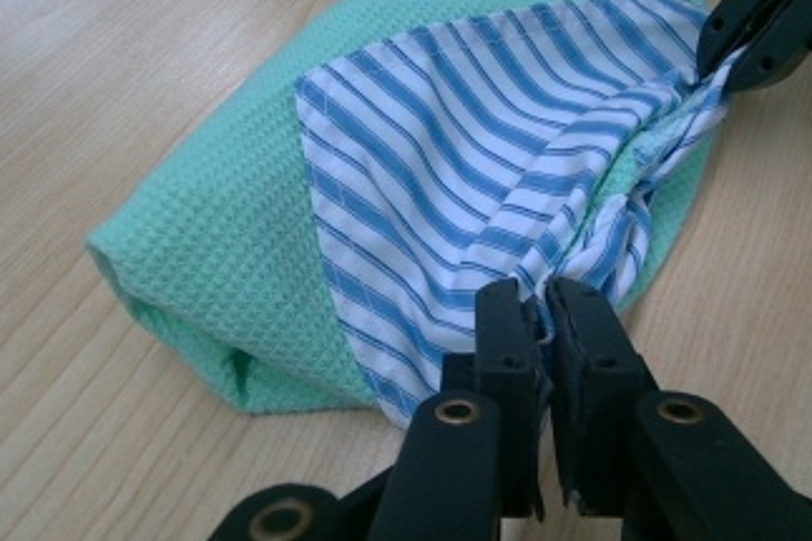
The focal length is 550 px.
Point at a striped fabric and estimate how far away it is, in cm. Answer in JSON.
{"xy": [478, 122], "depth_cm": 14.7}
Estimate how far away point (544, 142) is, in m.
0.148
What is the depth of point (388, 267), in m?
0.114
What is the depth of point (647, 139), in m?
0.132
